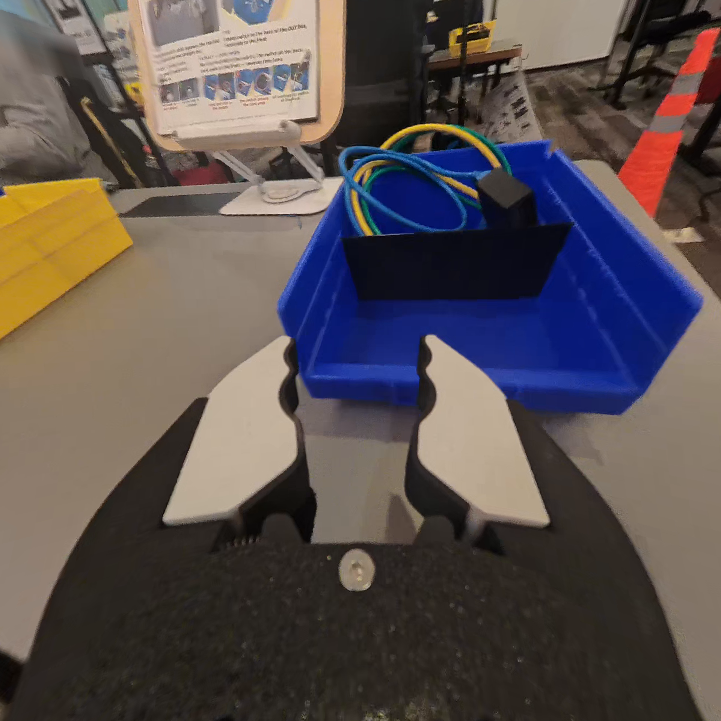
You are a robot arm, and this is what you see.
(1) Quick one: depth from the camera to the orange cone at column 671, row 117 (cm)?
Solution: 120.6 cm.
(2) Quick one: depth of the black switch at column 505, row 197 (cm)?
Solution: 24.8 cm.
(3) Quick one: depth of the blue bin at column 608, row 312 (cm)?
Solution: 19.9 cm.
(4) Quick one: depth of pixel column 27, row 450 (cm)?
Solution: 26.4 cm.
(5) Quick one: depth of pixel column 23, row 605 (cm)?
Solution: 18.4 cm.
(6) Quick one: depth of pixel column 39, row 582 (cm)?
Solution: 19.1 cm.
